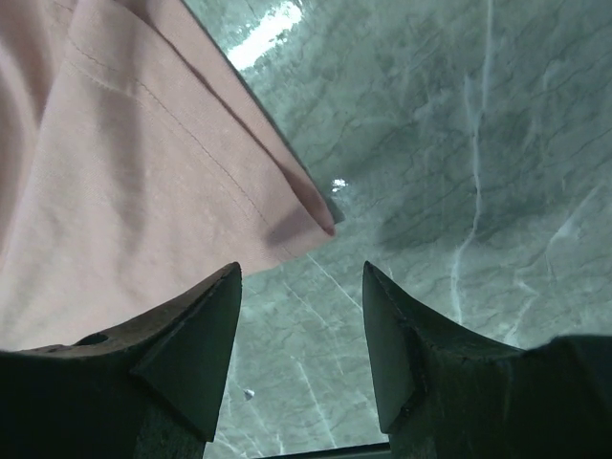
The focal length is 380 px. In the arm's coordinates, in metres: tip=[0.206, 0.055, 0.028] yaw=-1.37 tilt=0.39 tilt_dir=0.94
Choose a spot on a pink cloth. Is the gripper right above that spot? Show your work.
Pink cloth: pixel (147, 176)
Where the gripper would land: (314, 243)
Error right in the image ≈ -0.079 m
Error up in the image ≈ 0.024 m
Image right, in the arm's axes = (cos(yaw), sin(yaw)) = (cos(-1.37), sin(-1.37)) = (0.199, -0.980)
Image up, in the arm's axes = (-sin(yaw), cos(yaw)) = (0.980, 0.199)
Move = error right × image right + error up × image up = -0.079 × (0.199, -0.980) + 0.024 × (0.980, 0.199) = (0.008, 0.082) m
Goal = tip + move = (0.206, 0.055) + (0.008, 0.082) = (0.214, 0.137) m
Length of the move = √(0.008² + 0.082²) = 0.082 m
Lined up (within 0.02 m)? 0.082 ≥ 0.02, so no
